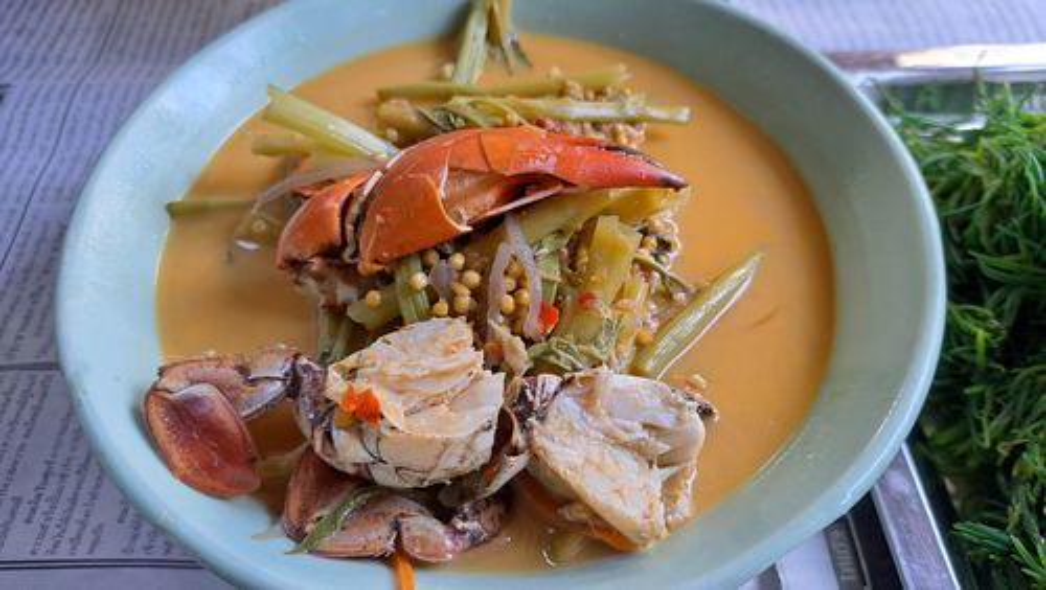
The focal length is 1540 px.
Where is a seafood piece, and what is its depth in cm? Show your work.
Location: (452, 191)
Edges: (281, 237), (641, 153)
Span in the image = sqrt((641 - 281)^2 + (237 - 153)^2) = 370 px
Physical span ≈ 9.2 cm
Depth = focal length * physical span / span in the image = 1540 * 9.2 / 370 = 38.3 cm
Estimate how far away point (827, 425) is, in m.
0.37
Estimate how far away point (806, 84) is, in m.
0.44
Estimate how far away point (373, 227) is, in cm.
38.0
